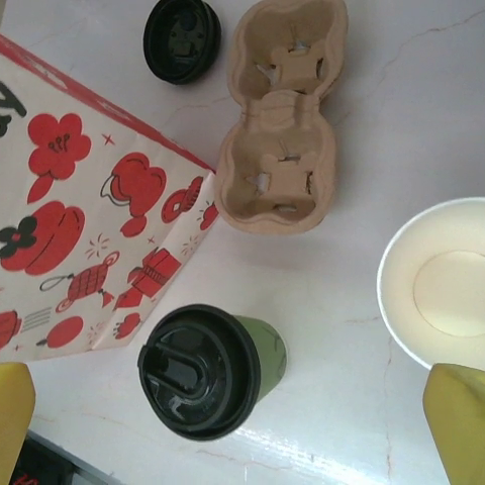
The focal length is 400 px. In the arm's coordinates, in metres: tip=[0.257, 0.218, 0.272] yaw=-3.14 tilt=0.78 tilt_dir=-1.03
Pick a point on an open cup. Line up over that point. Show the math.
Open cup: at (463, 293)
Where the gripper would land: (372, 336)
Offset right in the image ~ 0.065 m
Offset up in the image ~ 0.033 m
Image right, in the arm's axes = (cos(yaw), sin(yaw)) = (cos(-3.14), sin(-3.14)) = (-1.000, -0.002)
Image up, in the arm's axes = (-sin(yaw), cos(yaw)) = (0.002, -1.000)
Move = offset right * image right + offset up * image up = 0.065 * (-1.000, -0.002) + 0.033 * (0.002, -1.000) = (-0.065, -0.033) m
Target = tip + move = (0.257, 0.218) + (-0.065, -0.033) = (0.192, 0.185) m
Distance to move = sqrt((-0.065)**2 + (-0.033)**2) = 0.073 m
Lined up before the move (within 0.02 m)? 0.073 >= 0.02, so no
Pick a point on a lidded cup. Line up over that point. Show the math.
Lidded cup: at (200, 369)
Where the gripper would land: (372, 336)
Offset right in the image ~ -0.091 m
Offset up in the image ~ -0.018 m
Image right, in the arm's axes = (cos(yaw), sin(yaw)) = (cos(-3.14), sin(-3.14)) = (-1.000, -0.002)
Image up, in the arm's axes = (-sin(yaw), cos(yaw)) = (0.002, -1.000)
Move = offset right * image right + offset up * image up = -0.091 * (-1.000, -0.002) + (-0.018) * (0.002, -1.000) = (0.091, 0.018) m
Target = tip + move = (0.257, 0.218) + (0.091, 0.018) = (0.348, 0.236) m
Distance to move = sqrt(0.091**2 + 0.018**2) = 0.093 m
Lined up before the move (within 0.02 m)? 0.093 >= 0.02, so no
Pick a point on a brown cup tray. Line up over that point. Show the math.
Brown cup tray: at (286, 152)
Where the gripper would land: (372, 336)
Offset right in the image ~ -0.064 m
Offset up in the image ~ 0.163 m
Image right, in the arm's axes = (cos(yaw), sin(yaw)) = (cos(-3.14), sin(-3.14)) = (-1.000, -0.002)
Image up, in the arm's axes = (-sin(yaw), cos(yaw)) = (0.002, -1.000)
Move = offset right * image right + offset up * image up = -0.064 * (-1.000, -0.002) + 0.163 * (0.002, -1.000) = (0.064, -0.163) m
Target = tip + move = (0.257, 0.218) + (0.064, -0.163) = (0.321, 0.055) m
Distance to move = sqrt(0.064**2 + (-0.163)**2) = 0.175 m
Lined up before the move (within 0.02 m)? 0.175 >= 0.02, so no
